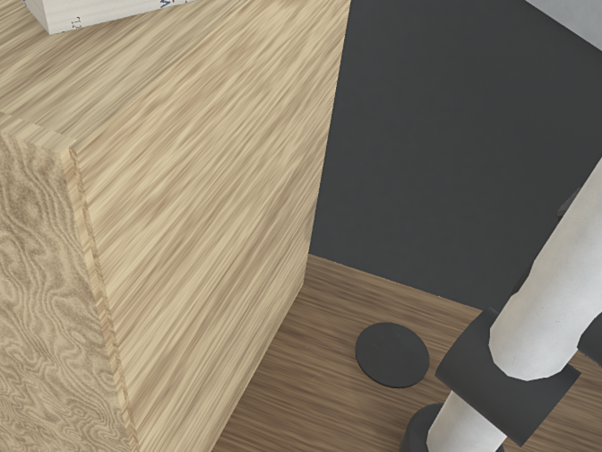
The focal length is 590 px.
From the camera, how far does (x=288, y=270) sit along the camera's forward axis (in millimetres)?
662

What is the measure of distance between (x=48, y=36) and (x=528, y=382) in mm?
410

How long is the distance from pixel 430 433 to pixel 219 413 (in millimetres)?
212

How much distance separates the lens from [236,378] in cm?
60.1

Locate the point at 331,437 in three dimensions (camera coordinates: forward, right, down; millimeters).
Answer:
(638, 32, 226)

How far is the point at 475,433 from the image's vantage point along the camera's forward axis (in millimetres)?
529

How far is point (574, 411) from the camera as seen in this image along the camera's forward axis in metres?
0.69

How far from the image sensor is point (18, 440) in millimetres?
500

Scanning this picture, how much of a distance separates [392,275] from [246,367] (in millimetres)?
1283

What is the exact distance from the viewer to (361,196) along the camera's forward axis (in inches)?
83.10

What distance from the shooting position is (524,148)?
2.41 m

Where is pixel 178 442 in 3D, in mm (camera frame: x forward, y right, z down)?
(484, -101, 179)

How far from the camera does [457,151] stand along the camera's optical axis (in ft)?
7.72

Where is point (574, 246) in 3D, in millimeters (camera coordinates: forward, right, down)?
(408, 183, 14)

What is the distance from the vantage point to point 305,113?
0.50 metres

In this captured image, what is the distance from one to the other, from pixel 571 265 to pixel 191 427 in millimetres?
327
